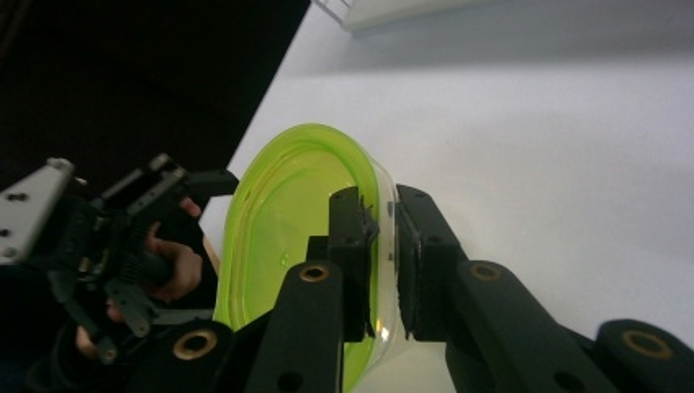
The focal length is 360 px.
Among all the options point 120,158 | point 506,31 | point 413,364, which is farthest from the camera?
point 120,158

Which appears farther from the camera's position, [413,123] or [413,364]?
[413,123]

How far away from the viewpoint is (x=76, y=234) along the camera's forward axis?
0.717ft

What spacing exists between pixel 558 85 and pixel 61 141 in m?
1.170

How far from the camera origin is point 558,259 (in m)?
0.135

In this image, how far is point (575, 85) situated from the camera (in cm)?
15.2

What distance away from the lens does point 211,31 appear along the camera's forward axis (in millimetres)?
1050

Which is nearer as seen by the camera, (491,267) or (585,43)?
(491,267)

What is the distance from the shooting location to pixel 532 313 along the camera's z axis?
0.060m

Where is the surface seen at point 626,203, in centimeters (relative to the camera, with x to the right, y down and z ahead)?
(9.9, 0.3, 12.4)

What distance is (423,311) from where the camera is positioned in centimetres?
8.1

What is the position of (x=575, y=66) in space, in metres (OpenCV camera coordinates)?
(0.100, -0.057, 0.155)

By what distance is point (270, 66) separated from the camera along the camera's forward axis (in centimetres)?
115.2

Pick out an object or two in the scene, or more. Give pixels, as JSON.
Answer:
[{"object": "container", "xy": [287, 221]}]

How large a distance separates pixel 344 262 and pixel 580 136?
0.397ft

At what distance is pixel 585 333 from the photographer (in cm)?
12.1

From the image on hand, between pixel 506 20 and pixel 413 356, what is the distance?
0.182m

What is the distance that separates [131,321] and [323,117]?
20.7 centimetres
